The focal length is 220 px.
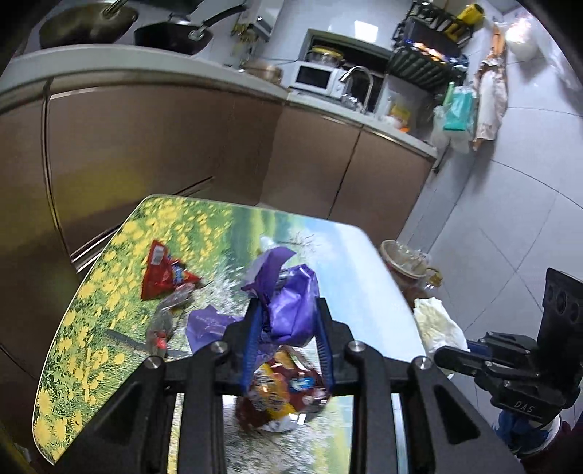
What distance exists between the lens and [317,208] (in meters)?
1.332

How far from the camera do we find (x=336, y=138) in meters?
1.095

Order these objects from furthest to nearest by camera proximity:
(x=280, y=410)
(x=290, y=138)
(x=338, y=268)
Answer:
(x=290, y=138), (x=338, y=268), (x=280, y=410)

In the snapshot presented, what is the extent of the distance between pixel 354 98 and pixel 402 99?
383 millimetres

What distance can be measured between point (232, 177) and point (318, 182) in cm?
54.4

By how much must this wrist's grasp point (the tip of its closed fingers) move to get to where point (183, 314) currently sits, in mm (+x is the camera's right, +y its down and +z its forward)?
(-139, 56, 134)

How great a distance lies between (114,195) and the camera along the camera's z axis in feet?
1.180

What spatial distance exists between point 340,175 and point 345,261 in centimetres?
86.1

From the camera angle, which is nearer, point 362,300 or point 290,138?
point 362,300

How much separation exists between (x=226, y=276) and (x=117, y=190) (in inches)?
12.25

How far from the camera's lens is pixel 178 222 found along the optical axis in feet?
1.377

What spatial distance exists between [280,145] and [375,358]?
1.285m

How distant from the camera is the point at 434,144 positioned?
2.747 feet

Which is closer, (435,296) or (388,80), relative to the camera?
(435,296)

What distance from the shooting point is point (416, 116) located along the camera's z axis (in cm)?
126.8

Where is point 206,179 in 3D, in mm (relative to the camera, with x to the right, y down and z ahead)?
(-281, -227, 714)

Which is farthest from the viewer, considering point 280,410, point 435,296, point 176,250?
point 435,296

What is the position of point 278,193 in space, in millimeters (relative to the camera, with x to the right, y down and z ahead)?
(-62, -320, 1357)

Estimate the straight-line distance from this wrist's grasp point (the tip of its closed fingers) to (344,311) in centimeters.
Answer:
24.6

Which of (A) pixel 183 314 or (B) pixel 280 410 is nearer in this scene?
(B) pixel 280 410

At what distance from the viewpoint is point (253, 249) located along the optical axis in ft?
1.365

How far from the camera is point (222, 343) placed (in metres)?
0.079

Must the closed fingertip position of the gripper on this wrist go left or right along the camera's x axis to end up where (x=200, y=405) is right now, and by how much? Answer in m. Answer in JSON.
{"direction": "left", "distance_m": 0.025}

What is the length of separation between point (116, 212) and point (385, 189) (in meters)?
1.227

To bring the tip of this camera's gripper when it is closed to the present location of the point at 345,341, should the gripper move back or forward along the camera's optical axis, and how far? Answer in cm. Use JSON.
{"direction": "back", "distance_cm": 4.5}

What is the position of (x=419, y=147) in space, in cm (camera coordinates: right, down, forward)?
(70.3, -52.5, 96.4)

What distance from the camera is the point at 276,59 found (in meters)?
1.322
